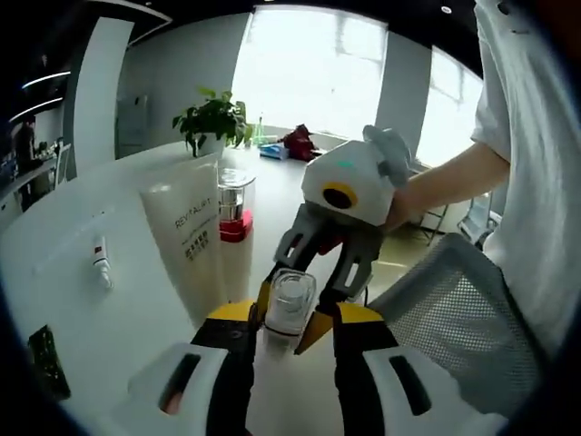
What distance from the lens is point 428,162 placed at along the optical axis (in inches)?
82.79

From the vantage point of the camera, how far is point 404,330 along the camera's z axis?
0.187 metres

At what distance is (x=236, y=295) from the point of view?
0.182 m

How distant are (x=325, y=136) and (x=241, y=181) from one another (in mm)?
2259

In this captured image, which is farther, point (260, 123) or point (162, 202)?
point (260, 123)

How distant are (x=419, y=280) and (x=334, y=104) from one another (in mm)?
2333

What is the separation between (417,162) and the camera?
2.097 meters

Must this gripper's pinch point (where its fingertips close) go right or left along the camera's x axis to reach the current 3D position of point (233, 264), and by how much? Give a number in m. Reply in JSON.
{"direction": "left", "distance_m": 0.050}

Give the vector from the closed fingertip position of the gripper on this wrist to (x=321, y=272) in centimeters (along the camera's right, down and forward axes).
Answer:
(4.8, 3.8, 18.1)

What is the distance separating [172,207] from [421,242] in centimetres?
270.5

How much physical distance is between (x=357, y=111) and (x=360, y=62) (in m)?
0.691

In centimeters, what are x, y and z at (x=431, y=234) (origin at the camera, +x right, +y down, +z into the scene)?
(208.2, 25.6, 236.8)

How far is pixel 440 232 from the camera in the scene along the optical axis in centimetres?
240.2

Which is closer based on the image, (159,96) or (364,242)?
(364,242)

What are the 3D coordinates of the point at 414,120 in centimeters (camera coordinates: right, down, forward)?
(152.2, -123.6, 185.7)

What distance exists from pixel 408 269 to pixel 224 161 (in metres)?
1.818

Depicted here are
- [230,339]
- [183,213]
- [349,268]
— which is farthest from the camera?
[349,268]

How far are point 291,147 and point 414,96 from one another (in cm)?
201.2

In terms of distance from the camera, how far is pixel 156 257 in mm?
253

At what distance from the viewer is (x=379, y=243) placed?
0.163 metres

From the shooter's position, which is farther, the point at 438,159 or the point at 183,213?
the point at 438,159

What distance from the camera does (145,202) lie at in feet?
0.216

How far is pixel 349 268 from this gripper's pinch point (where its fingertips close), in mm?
61

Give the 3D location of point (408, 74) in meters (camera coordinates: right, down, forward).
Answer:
(1.431, -1.797, 1.589)

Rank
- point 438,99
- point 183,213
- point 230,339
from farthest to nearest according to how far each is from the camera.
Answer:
point 438,99, point 183,213, point 230,339

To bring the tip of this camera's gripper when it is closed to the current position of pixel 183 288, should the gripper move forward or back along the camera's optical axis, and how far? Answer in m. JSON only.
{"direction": "back", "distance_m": 0.019}

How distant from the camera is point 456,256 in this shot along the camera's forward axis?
16.2 centimetres
